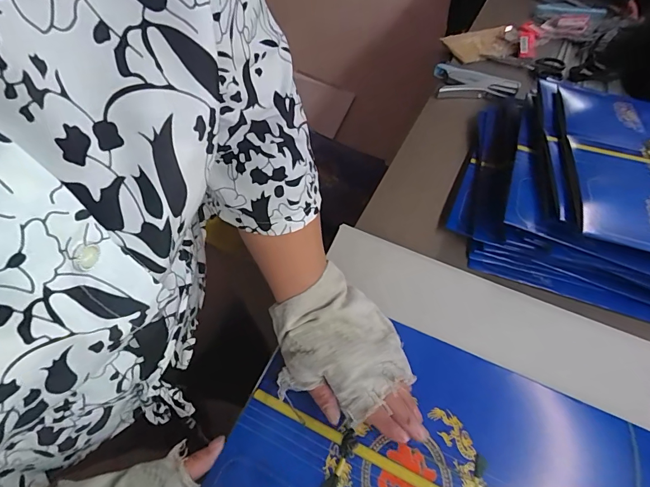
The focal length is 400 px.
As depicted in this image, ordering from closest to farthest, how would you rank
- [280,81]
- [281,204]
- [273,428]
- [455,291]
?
[280,81] → [281,204] → [273,428] → [455,291]

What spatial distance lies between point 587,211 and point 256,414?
418mm

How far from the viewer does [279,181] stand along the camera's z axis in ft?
1.051

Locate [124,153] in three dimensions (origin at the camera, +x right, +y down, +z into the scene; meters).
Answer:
(-0.084, -0.038, 0.167)

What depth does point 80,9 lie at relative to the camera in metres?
0.144

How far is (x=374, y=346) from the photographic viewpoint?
407mm

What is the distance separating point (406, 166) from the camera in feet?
2.154

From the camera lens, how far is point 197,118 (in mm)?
176

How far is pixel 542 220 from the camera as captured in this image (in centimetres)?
47.7

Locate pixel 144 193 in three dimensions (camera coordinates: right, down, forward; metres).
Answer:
(-0.080, -0.022, 0.175)

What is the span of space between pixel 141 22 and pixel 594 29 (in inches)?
39.56

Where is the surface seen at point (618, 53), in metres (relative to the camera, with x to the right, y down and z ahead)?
(0.677, -0.438, 0.915)

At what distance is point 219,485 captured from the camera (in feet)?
1.164

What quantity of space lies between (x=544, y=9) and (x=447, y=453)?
1014 mm

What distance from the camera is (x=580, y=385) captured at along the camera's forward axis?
16.44 inches

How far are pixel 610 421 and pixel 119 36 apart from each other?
520mm

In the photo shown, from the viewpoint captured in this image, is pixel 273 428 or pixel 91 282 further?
pixel 273 428

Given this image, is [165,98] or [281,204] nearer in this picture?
[165,98]

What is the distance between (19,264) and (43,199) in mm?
24

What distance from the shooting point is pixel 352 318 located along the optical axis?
15.91 inches

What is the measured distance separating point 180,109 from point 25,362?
0.384 ft

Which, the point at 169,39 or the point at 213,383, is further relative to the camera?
the point at 213,383

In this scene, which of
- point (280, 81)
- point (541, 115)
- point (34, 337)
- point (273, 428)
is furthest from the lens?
point (541, 115)
